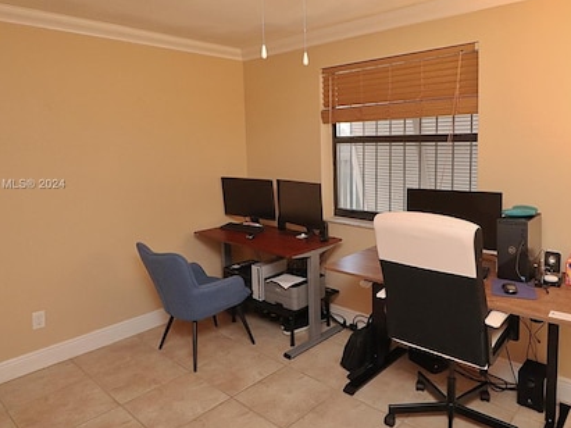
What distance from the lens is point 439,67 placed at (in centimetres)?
267

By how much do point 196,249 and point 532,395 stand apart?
2.86 m

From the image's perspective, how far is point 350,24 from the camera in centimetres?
304

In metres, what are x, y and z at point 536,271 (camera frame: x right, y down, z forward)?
(1.40, 0.32, 2.21)

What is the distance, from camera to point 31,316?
3.18m

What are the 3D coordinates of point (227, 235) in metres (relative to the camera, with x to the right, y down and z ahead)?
(-0.49, 0.18, 3.74)

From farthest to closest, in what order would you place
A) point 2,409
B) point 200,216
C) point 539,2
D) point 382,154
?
point 200,216 → point 382,154 → point 2,409 → point 539,2

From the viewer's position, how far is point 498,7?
232 centimetres

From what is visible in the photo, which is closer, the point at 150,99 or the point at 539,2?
the point at 539,2

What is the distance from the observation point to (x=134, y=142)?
11.5 ft

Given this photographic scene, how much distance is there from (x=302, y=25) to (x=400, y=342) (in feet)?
7.90

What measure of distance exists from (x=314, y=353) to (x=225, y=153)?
6.62ft

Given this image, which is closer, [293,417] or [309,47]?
[293,417]

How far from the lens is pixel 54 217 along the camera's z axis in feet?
10.5

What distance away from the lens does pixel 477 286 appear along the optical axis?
175cm

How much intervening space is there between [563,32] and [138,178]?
10.4ft

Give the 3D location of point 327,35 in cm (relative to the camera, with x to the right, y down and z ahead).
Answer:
(34, -143, 324)

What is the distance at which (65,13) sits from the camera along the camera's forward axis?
2.95 m

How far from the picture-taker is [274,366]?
300 cm

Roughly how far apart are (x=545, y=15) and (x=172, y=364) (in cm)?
327

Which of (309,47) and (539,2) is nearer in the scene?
(539,2)

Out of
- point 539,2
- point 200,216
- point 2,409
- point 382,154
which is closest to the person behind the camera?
point 539,2

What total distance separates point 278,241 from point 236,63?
6.02ft
